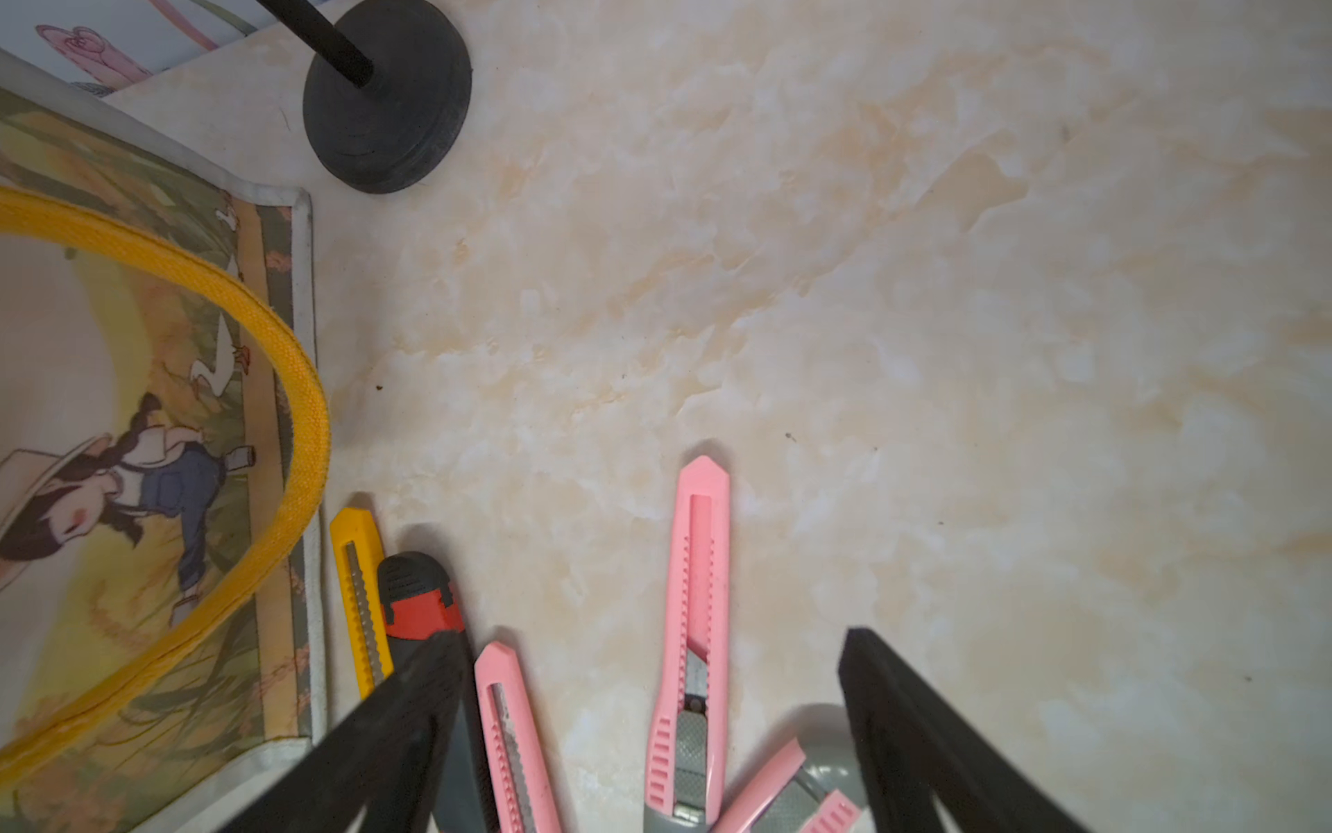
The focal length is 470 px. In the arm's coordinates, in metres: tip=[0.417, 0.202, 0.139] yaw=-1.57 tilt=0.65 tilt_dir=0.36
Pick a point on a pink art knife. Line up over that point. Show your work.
Pink art knife: pixel (695, 576)
Spot straight below the gripper: (720, 561)
Gap right in the picture ≈ -0.012 m
Gap up in the picture ≈ -0.007 m
Picture right, in the arm's axes = (cos(yaw), sin(yaw)) = (cos(-1.57), sin(-1.57)) = (0.001, -1.000)
Picture up, in the arm's axes = (-sin(yaw), cos(yaw)) = (1.000, 0.001)
Move = gap right * picture right + gap up * picture up = -0.012 * (0.001, -1.000) + (-0.007) * (1.000, 0.001) = (-0.007, 0.012) m
Goal = tip + move = (0.417, 0.202) + (-0.007, 0.012) = (0.410, 0.214) m
Distance to move = sqrt((-0.007)^2 + 0.012^2) = 0.014 m
Lined up before the move (within 0.02 m)? 0.014 < 0.02, so yes
